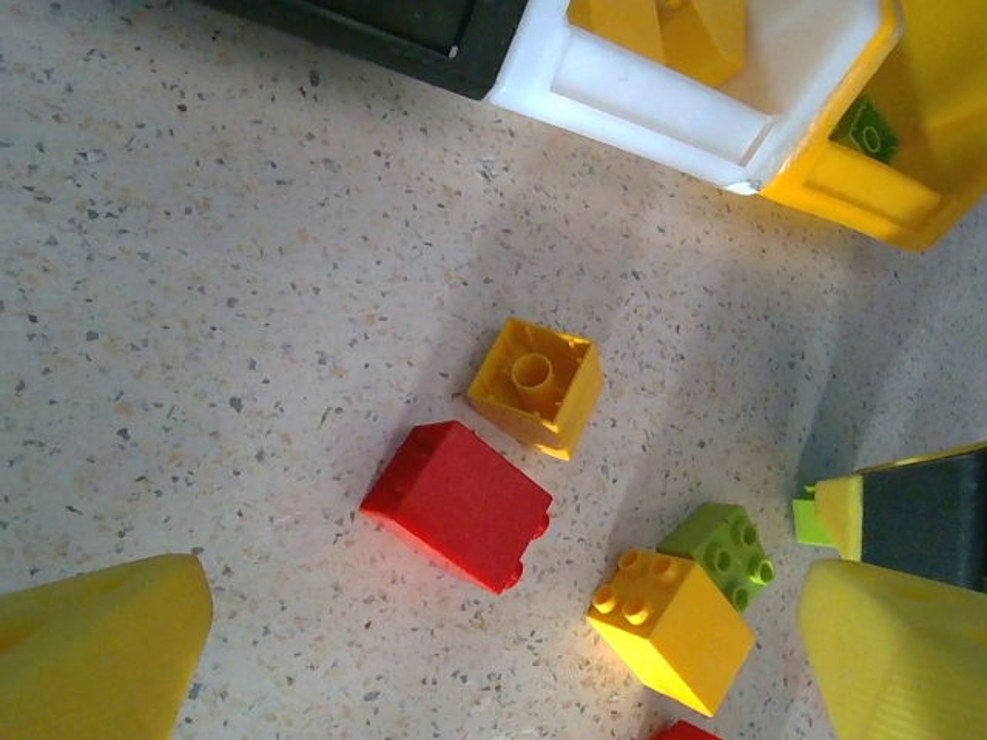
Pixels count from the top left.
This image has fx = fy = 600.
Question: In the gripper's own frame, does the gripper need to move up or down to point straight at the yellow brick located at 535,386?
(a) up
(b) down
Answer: (b)

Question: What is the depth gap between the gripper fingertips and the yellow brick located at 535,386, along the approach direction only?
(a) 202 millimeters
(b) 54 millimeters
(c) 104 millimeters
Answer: (c)

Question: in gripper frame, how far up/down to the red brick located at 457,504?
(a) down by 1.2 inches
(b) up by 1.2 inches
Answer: (a)

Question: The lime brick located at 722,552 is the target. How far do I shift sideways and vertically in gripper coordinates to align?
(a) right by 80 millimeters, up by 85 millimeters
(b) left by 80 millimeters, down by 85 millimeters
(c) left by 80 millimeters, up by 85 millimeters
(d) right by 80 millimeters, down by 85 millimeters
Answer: (d)

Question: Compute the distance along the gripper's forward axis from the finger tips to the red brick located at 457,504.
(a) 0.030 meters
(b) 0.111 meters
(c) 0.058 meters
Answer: (c)

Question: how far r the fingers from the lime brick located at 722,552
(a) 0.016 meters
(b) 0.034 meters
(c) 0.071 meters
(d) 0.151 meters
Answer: (d)

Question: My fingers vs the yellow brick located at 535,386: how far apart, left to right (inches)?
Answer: Right by 0.4 inches

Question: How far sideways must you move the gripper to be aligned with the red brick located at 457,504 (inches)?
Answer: Left by 0.5 inches

